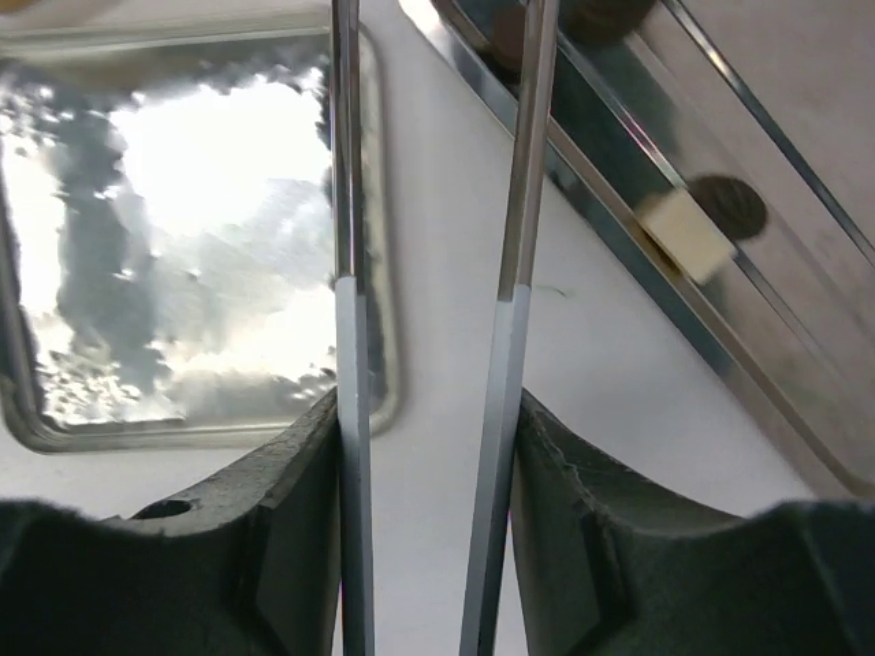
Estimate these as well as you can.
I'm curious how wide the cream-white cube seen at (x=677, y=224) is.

2.2 centimeters

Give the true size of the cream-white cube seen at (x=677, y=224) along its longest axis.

3.8 centimeters

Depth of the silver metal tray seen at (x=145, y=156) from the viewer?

25.8 centimeters

